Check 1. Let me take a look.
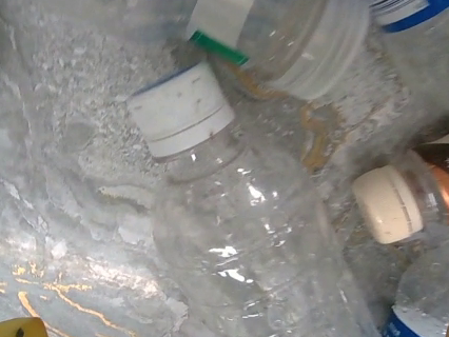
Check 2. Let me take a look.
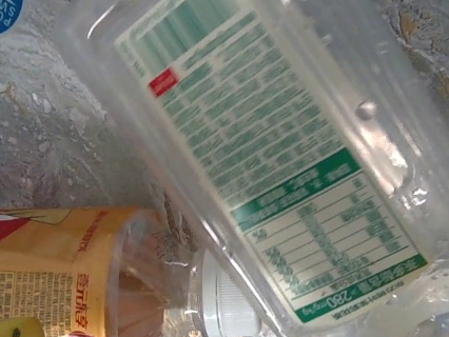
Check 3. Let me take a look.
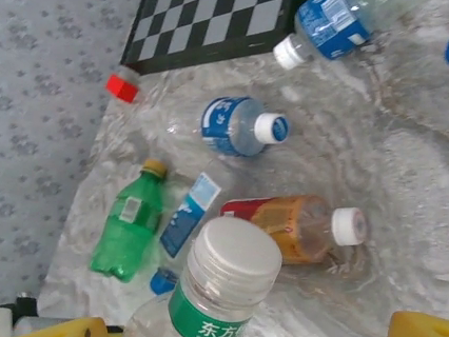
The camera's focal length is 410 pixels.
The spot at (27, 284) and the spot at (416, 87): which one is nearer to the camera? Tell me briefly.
The spot at (416, 87) is closer.
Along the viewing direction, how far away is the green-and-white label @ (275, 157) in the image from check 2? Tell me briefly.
It's about 3.3 in away.
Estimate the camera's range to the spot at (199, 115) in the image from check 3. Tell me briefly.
The spot at (199, 115) in the image from check 3 sits about 22.2 in away.
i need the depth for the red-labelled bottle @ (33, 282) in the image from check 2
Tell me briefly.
It's about 4.7 in away.
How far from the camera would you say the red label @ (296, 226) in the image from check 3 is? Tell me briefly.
I'd say 13.0 in.
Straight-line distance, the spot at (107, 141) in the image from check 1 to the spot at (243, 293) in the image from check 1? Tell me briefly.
3.3 in or so.
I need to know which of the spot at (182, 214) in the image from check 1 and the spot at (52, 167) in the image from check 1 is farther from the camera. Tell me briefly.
That would be the spot at (52, 167) in the image from check 1.
